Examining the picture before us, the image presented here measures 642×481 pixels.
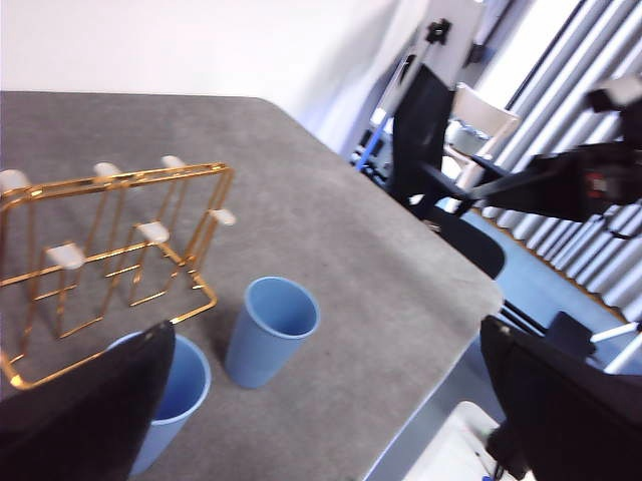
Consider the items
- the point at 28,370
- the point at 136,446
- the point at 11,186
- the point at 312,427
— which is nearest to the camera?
the point at 136,446

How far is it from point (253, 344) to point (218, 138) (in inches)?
22.33

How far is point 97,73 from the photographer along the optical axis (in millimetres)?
817

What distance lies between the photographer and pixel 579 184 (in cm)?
43.4

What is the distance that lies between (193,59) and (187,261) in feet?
1.749

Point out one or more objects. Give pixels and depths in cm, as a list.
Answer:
- rack (109, 241): 58.1 cm

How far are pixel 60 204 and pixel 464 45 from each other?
1.021 metres

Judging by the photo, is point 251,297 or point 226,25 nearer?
point 251,297

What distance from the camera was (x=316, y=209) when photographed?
2.851 ft

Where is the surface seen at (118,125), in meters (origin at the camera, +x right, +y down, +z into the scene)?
(-0.359, -0.198, 0.785)

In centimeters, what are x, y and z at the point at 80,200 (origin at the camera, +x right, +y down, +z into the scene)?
(-33.1, -5.4, 61.2)

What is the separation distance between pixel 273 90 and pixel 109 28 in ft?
1.555

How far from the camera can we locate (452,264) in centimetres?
95.5

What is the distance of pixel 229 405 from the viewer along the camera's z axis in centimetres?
48.0

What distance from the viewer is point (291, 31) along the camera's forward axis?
1.095 metres

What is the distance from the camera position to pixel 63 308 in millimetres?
481

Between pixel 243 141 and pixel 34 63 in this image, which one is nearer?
pixel 34 63

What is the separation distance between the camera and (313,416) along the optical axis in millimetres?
514
